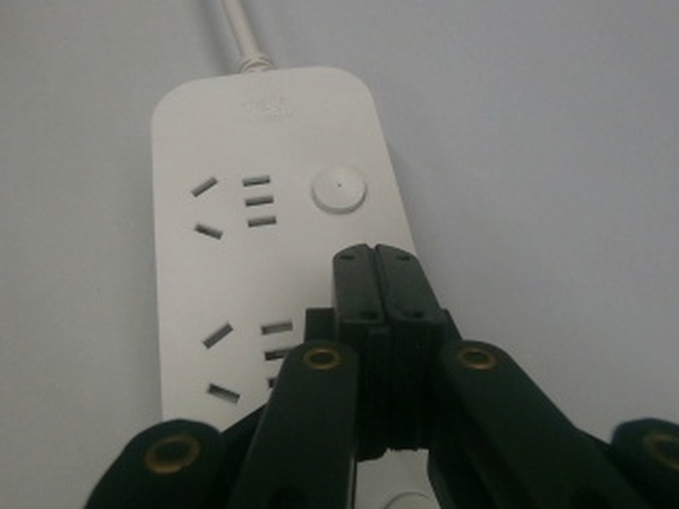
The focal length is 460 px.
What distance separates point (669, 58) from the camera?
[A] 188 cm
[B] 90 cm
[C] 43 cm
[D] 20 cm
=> [D] 20 cm
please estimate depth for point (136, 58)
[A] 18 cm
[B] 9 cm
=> [A] 18 cm
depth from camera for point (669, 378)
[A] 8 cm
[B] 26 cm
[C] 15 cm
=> [C] 15 cm
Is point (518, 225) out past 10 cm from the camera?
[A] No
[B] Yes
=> [B] Yes
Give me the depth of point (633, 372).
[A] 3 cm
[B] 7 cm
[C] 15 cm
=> [C] 15 cm
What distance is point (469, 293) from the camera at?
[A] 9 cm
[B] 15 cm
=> [B] 15 cm
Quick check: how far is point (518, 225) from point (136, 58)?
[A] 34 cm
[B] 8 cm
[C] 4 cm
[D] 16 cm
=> [D] 16 cm
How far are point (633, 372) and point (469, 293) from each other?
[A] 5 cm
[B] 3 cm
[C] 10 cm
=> [A] 5 cm
